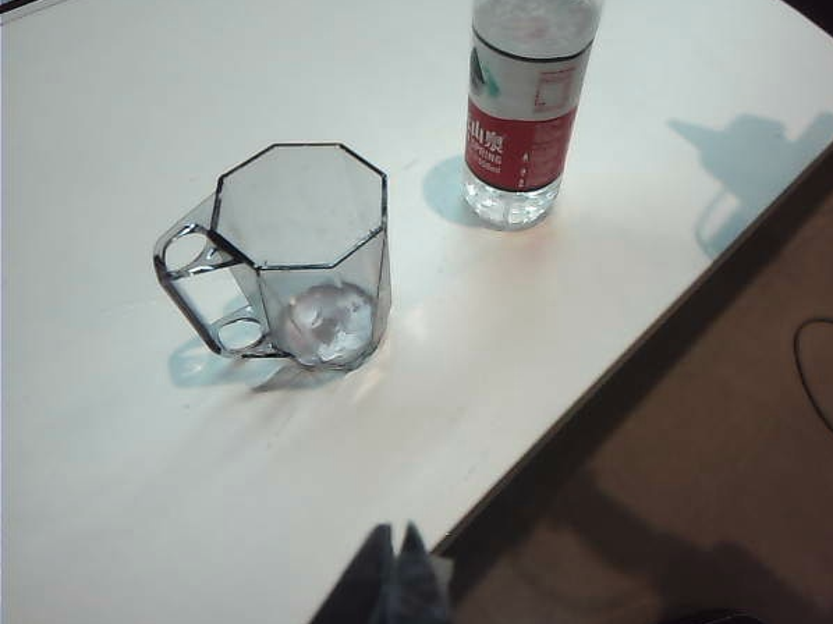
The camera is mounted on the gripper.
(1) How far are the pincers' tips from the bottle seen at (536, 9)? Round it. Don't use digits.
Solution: twenty-eight centimetres
